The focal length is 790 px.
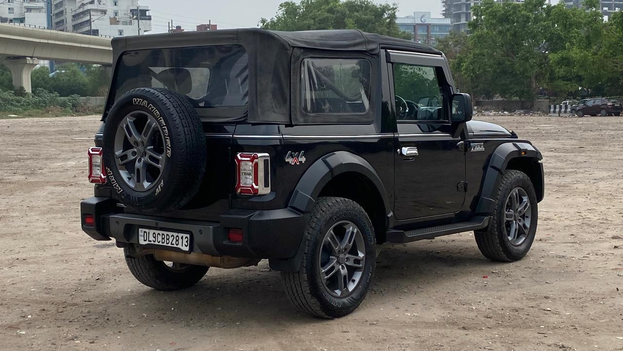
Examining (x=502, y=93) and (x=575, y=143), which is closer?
(x=575, y=143)

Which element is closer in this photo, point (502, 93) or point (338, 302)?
point (338, 302)

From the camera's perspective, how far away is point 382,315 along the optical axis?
18.5ft

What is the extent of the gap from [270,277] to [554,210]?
5172 mm

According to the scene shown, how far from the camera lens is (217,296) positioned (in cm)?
632

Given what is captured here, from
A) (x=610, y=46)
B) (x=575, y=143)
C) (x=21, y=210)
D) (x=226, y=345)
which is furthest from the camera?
(x=610, y=46)

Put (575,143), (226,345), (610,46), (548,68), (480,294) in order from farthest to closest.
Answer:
1. (548,68)
2. (610,46)
3. (575,143)
4. (480,294)
5. (226,345)

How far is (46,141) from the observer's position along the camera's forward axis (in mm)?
26391

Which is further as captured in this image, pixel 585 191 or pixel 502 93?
pixel 502 93

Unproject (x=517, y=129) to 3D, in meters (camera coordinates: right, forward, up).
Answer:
(8.81, 33.97, 1.95)

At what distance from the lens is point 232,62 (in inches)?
212

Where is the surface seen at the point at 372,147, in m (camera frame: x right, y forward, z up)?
(0.45, 5.82, 0.21)

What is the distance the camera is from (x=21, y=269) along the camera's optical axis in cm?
736

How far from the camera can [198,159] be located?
5.07 meters

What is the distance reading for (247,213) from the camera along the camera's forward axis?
198 inches

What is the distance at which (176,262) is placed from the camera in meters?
5.69

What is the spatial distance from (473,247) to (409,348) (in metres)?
3.58

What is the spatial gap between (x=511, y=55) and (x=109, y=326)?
67408 millimetres

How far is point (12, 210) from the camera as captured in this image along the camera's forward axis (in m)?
11.2

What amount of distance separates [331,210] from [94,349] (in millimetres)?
1767

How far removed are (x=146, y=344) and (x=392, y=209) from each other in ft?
6.97

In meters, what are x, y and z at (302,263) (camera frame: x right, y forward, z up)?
(-0.06, 5.22, -0.58)

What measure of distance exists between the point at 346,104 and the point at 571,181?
371 inches
